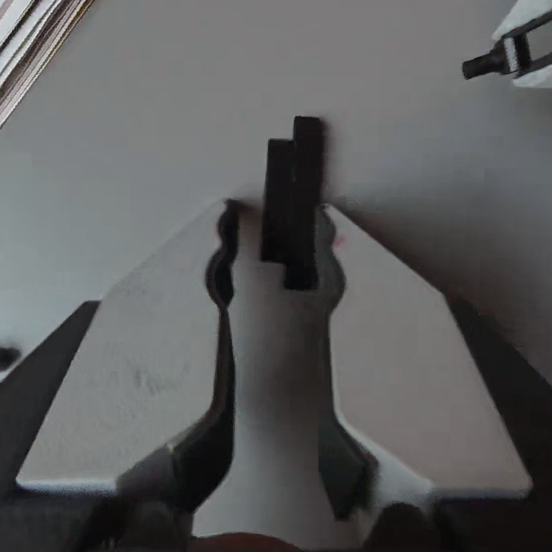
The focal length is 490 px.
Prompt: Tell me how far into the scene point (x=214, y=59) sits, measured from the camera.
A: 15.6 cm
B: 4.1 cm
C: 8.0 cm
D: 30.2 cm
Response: A

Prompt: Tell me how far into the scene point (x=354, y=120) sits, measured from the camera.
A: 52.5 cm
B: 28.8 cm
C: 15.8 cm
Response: C

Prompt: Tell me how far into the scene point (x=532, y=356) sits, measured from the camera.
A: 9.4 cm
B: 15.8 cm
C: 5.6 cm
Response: B

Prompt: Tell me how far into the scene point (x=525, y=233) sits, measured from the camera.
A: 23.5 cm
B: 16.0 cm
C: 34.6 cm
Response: B

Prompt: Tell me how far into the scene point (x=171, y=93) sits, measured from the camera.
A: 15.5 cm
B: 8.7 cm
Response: A

